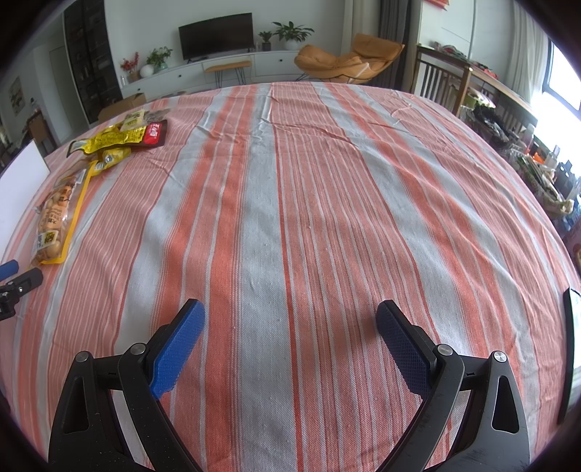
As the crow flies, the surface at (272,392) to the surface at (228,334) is 4cm.
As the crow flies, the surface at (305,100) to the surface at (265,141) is 15cm.
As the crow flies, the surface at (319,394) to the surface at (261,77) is 268cm.
